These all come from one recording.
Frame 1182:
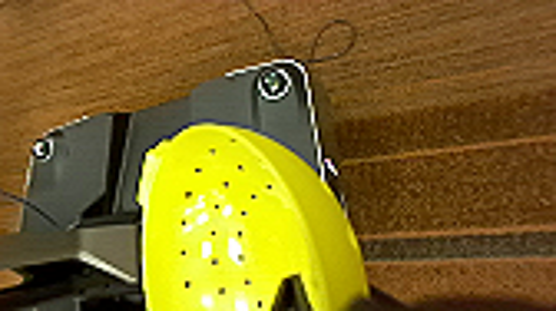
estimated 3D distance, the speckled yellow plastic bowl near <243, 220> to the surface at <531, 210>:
70.1 centimeters
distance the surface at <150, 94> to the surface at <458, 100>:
86.9 centimeters
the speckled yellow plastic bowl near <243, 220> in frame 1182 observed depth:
19.1 centimeters
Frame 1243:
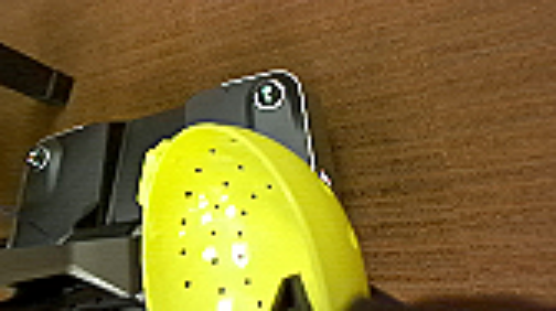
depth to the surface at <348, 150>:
74.2 centimeters
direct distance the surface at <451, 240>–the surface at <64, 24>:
150.3 centimeters
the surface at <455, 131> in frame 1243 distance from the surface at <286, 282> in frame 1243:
70.3 centimeters
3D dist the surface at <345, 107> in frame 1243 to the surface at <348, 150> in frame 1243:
11.1 centimeters
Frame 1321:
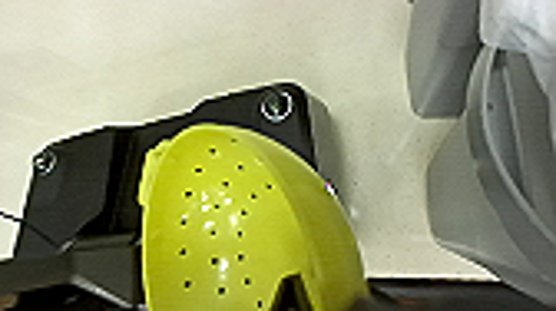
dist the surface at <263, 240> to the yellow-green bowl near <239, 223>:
2.0 centimeters
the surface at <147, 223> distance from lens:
19.4 centimeters
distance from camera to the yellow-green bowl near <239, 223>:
19.6 centimeters
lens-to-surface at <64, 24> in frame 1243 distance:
117.7 centimeters
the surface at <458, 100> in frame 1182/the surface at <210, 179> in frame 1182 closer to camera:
The surface at <210, 179> in frame 1182
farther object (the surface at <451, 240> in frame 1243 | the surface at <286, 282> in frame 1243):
The surface at <451, 240> in frame 1243
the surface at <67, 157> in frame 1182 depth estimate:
64.1 centimeters
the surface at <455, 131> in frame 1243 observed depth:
68.5 centimeters
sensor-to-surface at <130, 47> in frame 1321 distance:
108.2 centimeters
